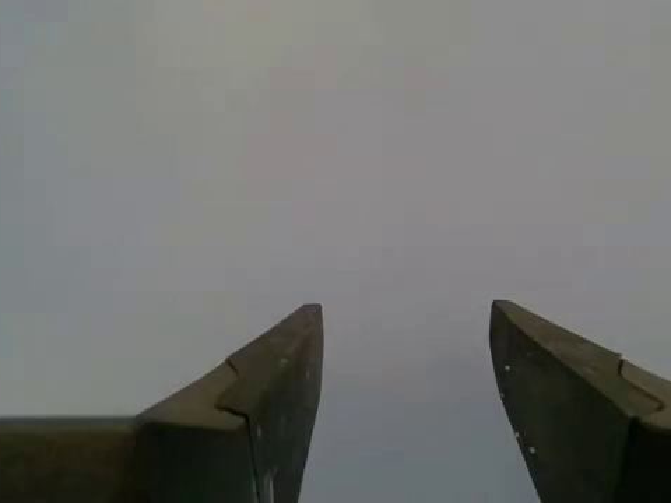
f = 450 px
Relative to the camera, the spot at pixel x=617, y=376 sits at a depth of 6.7 centimetres.
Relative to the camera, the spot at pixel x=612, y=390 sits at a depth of 6.3 centimetres.
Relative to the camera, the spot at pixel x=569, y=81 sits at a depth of 16.5 centimetres.
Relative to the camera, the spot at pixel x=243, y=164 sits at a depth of 17.1 centimetres.
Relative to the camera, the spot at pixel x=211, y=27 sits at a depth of 20.3 centimetres.
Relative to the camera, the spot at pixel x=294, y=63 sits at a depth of 18.7 centimetres.
